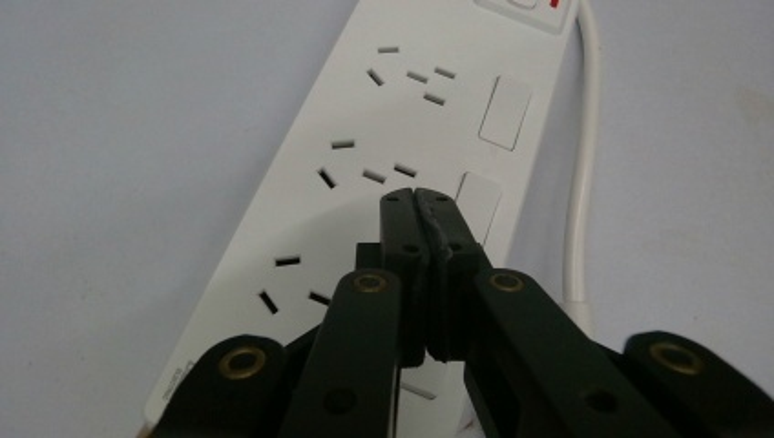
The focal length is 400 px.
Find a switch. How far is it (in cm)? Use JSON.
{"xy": [512, 93], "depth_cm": 15.0}
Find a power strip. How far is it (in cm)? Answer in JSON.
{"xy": [422, 114], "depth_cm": 14.4}
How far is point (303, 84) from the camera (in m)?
0.17
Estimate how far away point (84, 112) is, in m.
0.16
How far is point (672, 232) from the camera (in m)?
0.17
